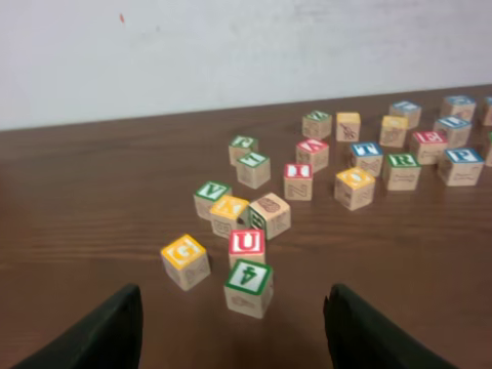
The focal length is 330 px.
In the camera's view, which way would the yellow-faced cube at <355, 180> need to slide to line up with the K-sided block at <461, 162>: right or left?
Right.
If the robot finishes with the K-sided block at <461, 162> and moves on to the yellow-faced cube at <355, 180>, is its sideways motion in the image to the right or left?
Left.
